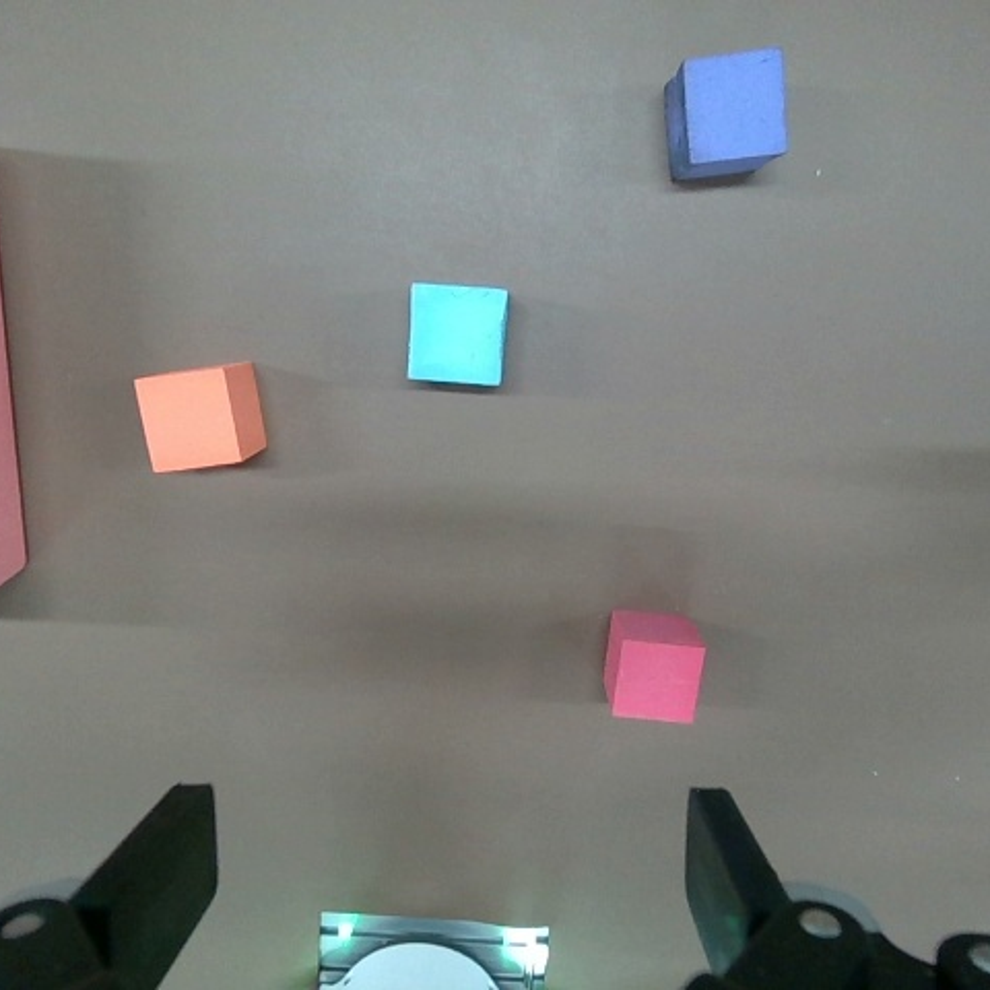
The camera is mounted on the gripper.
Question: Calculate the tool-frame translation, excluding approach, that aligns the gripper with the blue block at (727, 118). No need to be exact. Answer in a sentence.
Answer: The gripper should go 6 inches to the right and 10 inches up.

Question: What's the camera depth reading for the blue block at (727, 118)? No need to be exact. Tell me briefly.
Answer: 19 inches or so.

